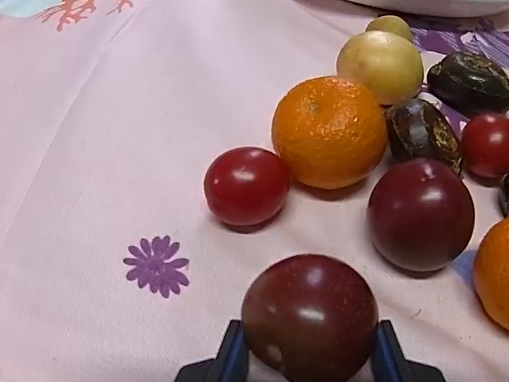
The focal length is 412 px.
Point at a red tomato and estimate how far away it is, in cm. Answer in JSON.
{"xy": [246, 186], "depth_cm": 14.5}
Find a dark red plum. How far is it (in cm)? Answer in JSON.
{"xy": [310, 321], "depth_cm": 10.3}
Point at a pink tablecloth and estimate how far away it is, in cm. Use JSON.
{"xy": [41, 150], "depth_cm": 17.5}
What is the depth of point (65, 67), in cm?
21.6
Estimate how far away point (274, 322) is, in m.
0.104
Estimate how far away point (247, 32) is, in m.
0.242
